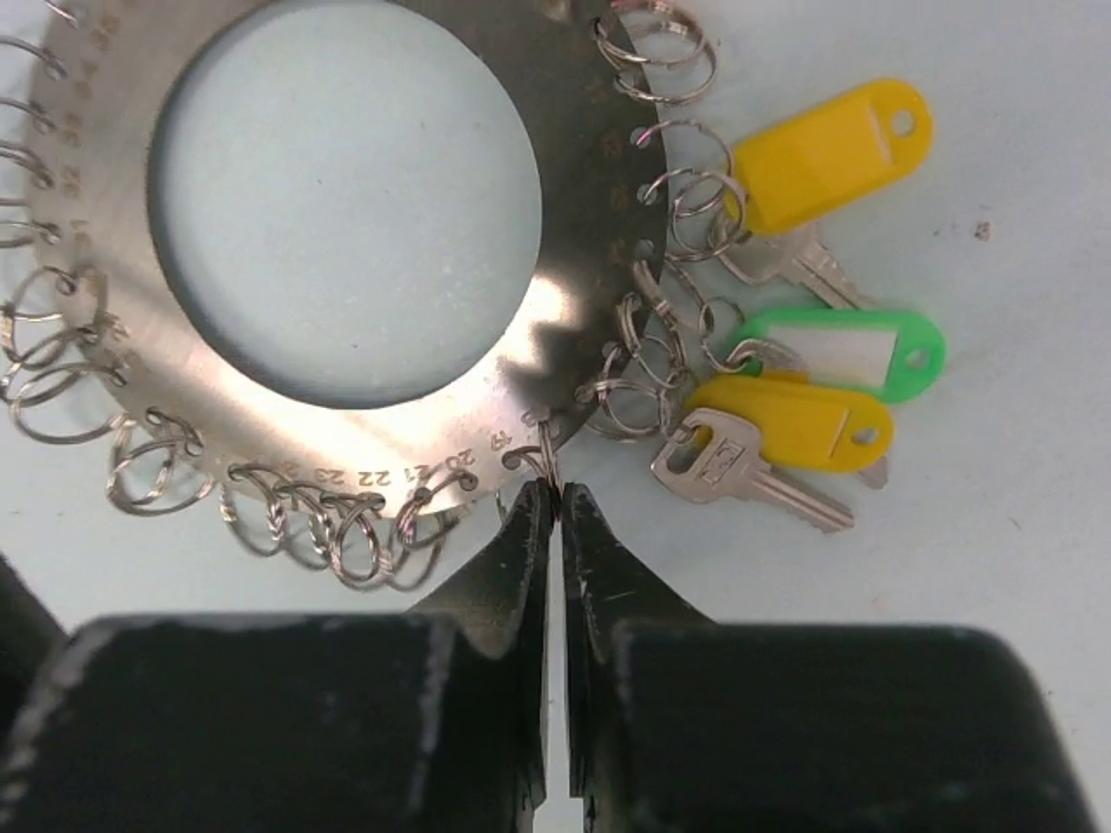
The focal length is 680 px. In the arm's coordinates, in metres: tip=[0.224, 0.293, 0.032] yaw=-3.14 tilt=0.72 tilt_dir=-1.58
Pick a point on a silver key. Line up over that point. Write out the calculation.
Silver key: pixel (731, 467)
Going straight down, the gripper lands at: (557, 476)
Error right in the image ≈ 0.043 m
Error up in the image ≈ 0.002 m
Image right, in the arm's axes = (cos(yaw), sin(yaw)) = (cos(-3.14), sin(-3.14)) = (-1.000, -0.002)
Image up, in the arm's axes = (-sin(yaw), cos(yaw)) = (0.002, -1.000)
Move = error right * image right + error up * image up = 0.043 * (-1.000, -0.002) + 0.002 * (0.002, -1.000) = (-0.043, -0.002) m
New position = tip + move = (0.224, 0.293) + (-0.043, -0.002) = (0.181, 0.291) m
Length of the move = sqrt((-0.043)^2 + (-0.002)^2) = 0.043 m
Lined up before moving (within 0.02 m)? 0.043 >= 0.02, so no
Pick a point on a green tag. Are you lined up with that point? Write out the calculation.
Green tag: pixel (886, 354)
Going straight down, the gripper lands at: (557, 476)
Error right in the image ≈ 0.078 m
Error up in the image ≈ 0.030 m
Image right, in the arm's axes = (cos(yaw), sin(yaw)) = (cos(-3.14), sin(-3.14)) = (-1.000, -0.002)
Image up, in the arm's axes = (-sin(yaw), cos(yaw)) = (0.002, -1.000)
Move = error right * image right + error up * image up = 0.078 * (-1.000, -0.002) + 0.030 * (0.002, -1.000) = (-0.078, -0.030) m
New position = tip + move = (0.224, 0.293) + (-0.078, -0.030) = (0.146, 0.263) m
Length of the move = sqrt((-0.078)^2 + (-0.030)^2) = 0.084 m
Lined up (within 0.02 m)? 0.084 >= 0.02, so no
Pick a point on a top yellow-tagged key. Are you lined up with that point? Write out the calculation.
Top yellow-tagged key: pixel (861, 139)
Going straight down, the gripper lands at: (557, 476)
Error right in the image ≈ 0.068 m
Error up in the image ≈ 0.078 m
Image right, in the arm's axes = (cos(yaw), sin(yaw)) = (cos(-3.14), sin(-3.14)) = (-1.000, -0.002)
Image up, in the arm's axes = (-sin(yaw), cos(yaw)) = (0.002, -1.000)
Move = error right * image right + error up * image up = 0.068 * (-1.000, -0.002) + 0.078 * (0.002, -1.000) = (-0.068, -0.078) m
New position = tip + move = (0.224, 0.293) + (-0.068, -0.078) = (0.156, 0.215) m
Length of the move = sqrt((-0.068)^2 + (-0.078)^2) = 0.103 m
Lined up (within 0.02 m)? 0.103 >= 0.02, so no
